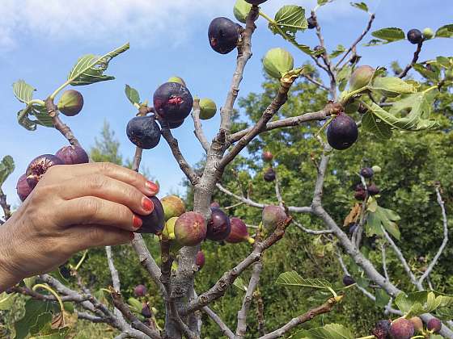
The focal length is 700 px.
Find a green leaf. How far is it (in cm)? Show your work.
Location: (93, 68)
Edges: (69, 81), (129, 47)
Size in pixels = √((129 - 69)² + (81 - 47)²) = 69 px
Real size ≈ 8.3 cm
Distance = focal length × real size / size in pixels = 700 × 8.3 / 69 = 84.2 cm
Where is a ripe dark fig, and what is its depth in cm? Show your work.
Location: (172, 102)
Edges: (160, 85), (184, 118)
Size in pixels = √((184 - 160)² + (118 - 85)²) = 41 px
Real size ≈ 4.5 cm
Distance = focal length × real size / size in pixels = 700 × 4.5 / 41 = 76.8 cm
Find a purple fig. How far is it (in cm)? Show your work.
Location: (40, 168)
Edges: (27, 180), (54, 156)
Size in pixels = √((54 - 27)² + (180 - 156)²) = 36 px
Real size ≈ 3.9 cm
Distance = focal length × real size / size in pixels = 700 × 3.9 / 36 = 75.8 cm
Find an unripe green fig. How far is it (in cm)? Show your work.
Location: (278, 62)
Edges: (264, 68), (292, 56)
Size in pixels = √((292 - 264)² + (68 - 56)²) = 30 px
Real size ≈ 3.4 cm
Distance = focal length × real size / size in pixels = 700 × 3.4 / 30 = 79.3 cm
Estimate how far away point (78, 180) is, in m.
0.634
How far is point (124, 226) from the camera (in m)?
0.641
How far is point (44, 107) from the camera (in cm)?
89.2
